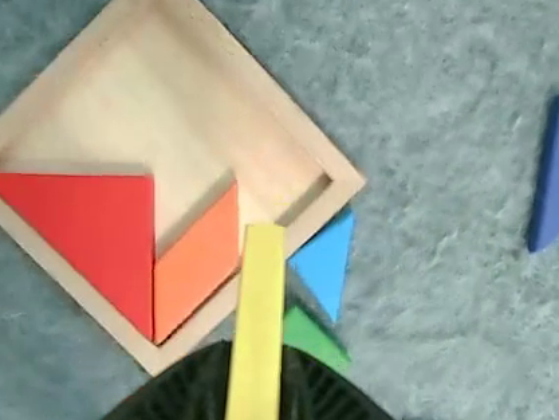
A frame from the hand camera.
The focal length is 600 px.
(1) How far away from the viewer does the spot at pixel <451, 371> sit in m? No need to be exact. Just the number.
Solution: 0.26
(2) How far is the spot at pixel <363, 242> from where the picture was taken in m? No need to be exact. Just the number.
Solution: 0.26
(3) Tell me how far into the scene the spot at pixel <551, 67> sits, measured from the camera. (Unit: m) No need to be exact. Just the number.
Solution: 0.26
(4) depth from camera for the spot at pixel <319, 137>
(Unit: m) No need to be exact. Just the number.
Solution: 0.25
(5) Does the spot at pixel <551, 164> fall at a range of less than 0.14 m from the camera? Return a boolean.
Solution: False
